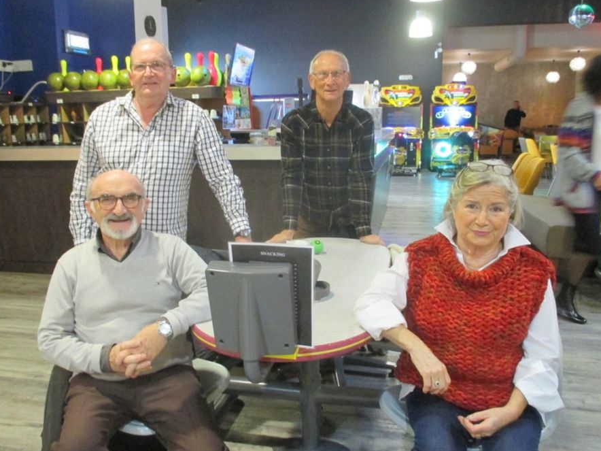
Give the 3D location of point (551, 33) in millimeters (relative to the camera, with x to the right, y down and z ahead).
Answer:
(6654, -5080, 15868)

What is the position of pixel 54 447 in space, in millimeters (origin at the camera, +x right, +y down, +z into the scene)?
(-783, 706, 1856)

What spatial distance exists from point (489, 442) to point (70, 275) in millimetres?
1410

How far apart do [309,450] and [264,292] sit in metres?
1.23

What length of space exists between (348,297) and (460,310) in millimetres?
452

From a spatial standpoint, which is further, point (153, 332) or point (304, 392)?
point (304, 392)

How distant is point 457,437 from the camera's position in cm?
171

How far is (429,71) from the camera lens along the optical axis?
1272 centimetres

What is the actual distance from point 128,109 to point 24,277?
3.21 metres

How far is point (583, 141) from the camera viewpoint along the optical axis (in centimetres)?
362

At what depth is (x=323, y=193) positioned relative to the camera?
3123 mm

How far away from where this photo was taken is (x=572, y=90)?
64.6 feet

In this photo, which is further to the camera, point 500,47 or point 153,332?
point 500,47

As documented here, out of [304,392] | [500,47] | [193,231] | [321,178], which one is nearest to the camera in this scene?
[304,392]

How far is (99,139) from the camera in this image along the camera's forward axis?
2547 millimetres

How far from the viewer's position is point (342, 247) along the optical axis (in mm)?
2750

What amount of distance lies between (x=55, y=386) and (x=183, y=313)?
0.55 m

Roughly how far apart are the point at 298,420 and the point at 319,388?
454mm

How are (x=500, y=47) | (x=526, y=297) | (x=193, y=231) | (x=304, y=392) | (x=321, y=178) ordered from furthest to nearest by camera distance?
(x=500, y=47), (x=193, y=231), (x=321, y=178), (x=304, y=392), (x=526, y=297)

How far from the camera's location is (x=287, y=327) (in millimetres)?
1570

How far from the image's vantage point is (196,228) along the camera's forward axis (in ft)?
16.0

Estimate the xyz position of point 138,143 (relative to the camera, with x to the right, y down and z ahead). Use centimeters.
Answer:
(-70, -35, 253)

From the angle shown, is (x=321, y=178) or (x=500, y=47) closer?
(x=321, y=178)
